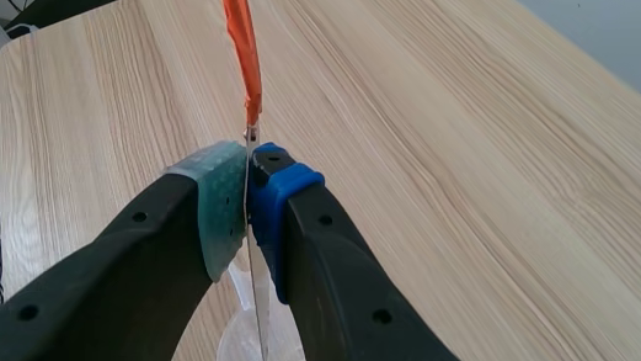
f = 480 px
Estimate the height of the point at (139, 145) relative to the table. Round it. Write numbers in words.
Zero centimetres
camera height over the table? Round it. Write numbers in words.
Thirty-seven centimetres
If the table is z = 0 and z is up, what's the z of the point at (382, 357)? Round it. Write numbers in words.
Thirty-one centimetres
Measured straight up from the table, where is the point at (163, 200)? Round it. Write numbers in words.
Twenty-nine centimetres
